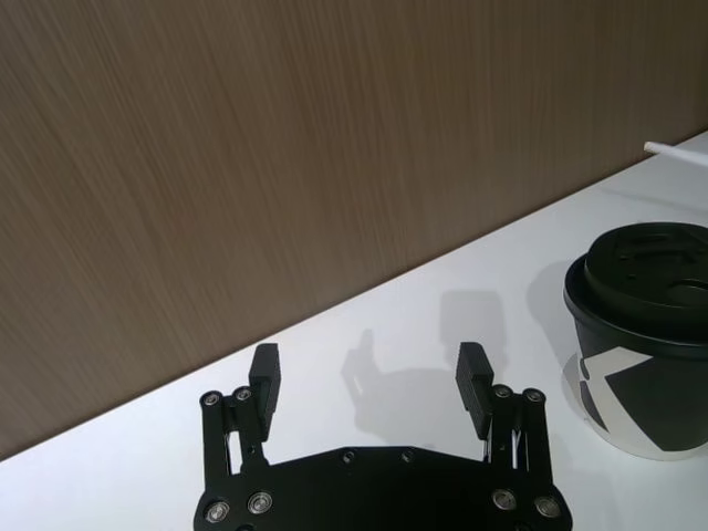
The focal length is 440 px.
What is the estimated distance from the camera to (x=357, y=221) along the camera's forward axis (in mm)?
408

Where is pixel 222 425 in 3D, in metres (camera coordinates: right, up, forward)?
(-0.043, -0.053, 0.145)

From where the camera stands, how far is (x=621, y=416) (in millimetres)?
223

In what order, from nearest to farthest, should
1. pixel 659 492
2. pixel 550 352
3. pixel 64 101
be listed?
pixel 659 492 < pixel 64 101 < pixel 550 352

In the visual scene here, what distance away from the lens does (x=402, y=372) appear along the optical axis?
331 mm

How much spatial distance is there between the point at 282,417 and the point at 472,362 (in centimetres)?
19.6

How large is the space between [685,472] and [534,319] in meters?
0.14

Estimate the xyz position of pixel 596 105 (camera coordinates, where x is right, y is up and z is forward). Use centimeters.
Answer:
(28.0, 18.6, 49.5)

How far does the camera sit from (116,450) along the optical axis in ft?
1.06

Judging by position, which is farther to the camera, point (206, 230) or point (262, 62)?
point (206, 230)

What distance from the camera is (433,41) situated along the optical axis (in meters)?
0.38

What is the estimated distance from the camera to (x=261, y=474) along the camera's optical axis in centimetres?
11.4

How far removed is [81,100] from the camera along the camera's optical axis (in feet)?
0.92

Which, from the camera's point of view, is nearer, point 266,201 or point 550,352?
point 550,352

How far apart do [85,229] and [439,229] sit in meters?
0.32

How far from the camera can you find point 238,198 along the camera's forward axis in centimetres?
34.9

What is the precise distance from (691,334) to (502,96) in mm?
319

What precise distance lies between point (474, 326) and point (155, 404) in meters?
0.27

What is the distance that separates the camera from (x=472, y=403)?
0.16m

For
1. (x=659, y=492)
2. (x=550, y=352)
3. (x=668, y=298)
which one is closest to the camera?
(x=668, y=298)

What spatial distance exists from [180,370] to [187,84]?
0.772ft

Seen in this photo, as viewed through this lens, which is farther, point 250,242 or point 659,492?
point 250,242

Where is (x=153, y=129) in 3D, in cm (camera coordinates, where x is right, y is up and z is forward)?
(-14.0, 9.7, 30.4)
